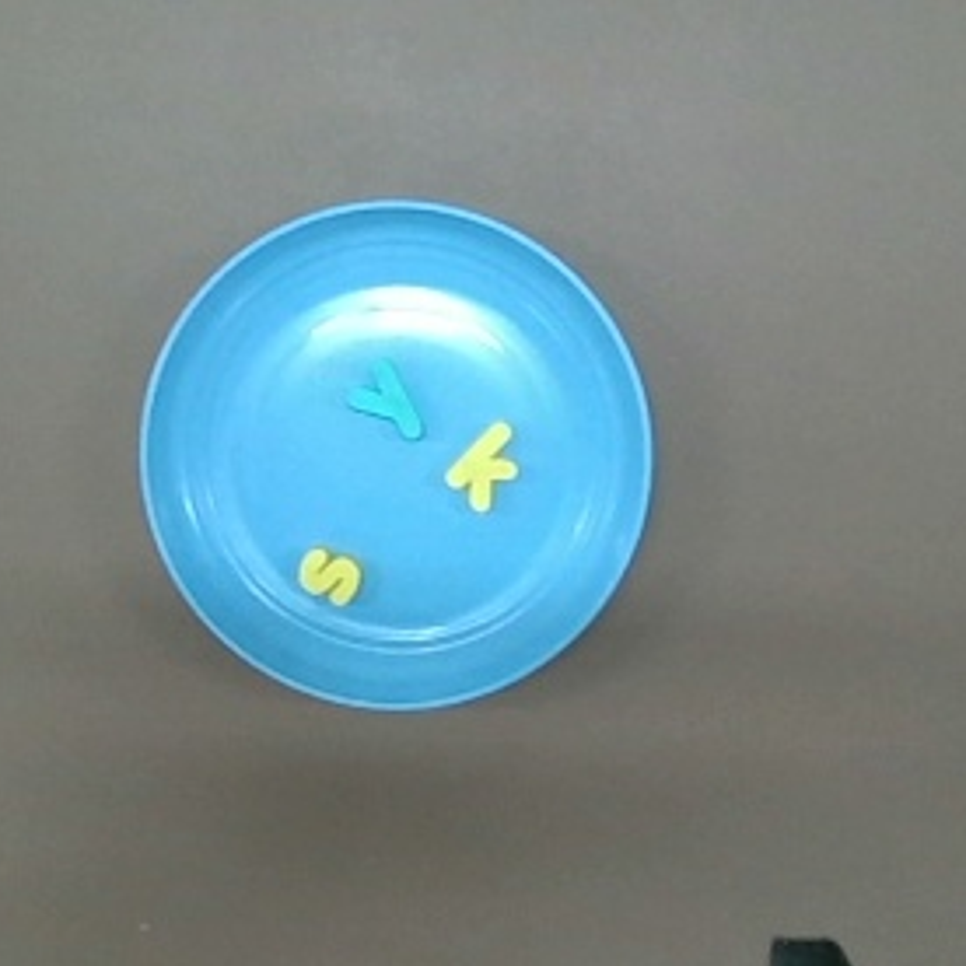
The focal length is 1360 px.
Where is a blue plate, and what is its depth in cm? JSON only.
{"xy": [397, 421], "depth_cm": 53.8}
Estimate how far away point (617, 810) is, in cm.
56.3
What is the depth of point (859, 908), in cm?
56.6
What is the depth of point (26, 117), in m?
0.534
